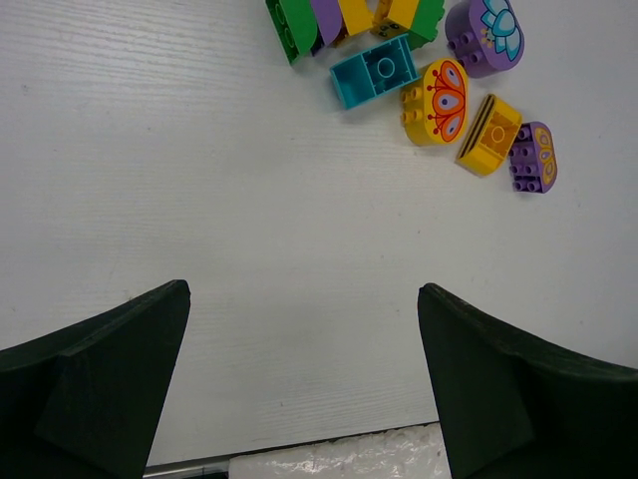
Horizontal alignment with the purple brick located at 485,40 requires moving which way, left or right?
Right.
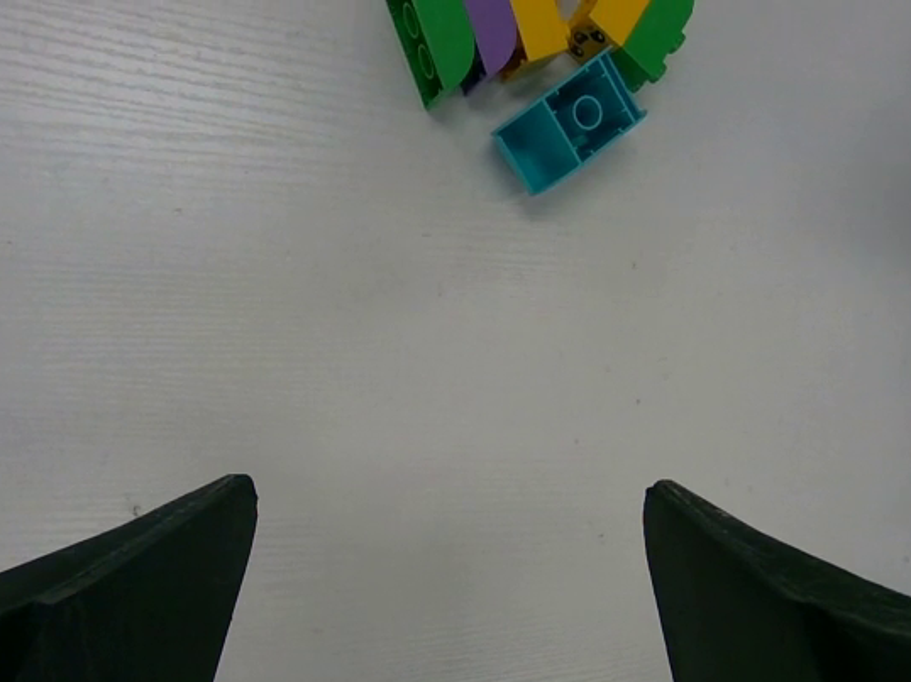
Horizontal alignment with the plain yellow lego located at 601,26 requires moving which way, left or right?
Right.
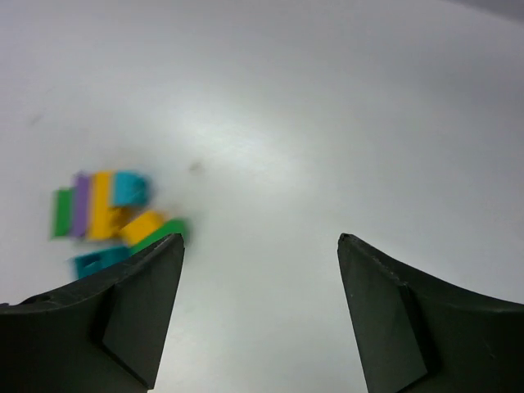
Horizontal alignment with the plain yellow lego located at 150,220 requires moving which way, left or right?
Left.
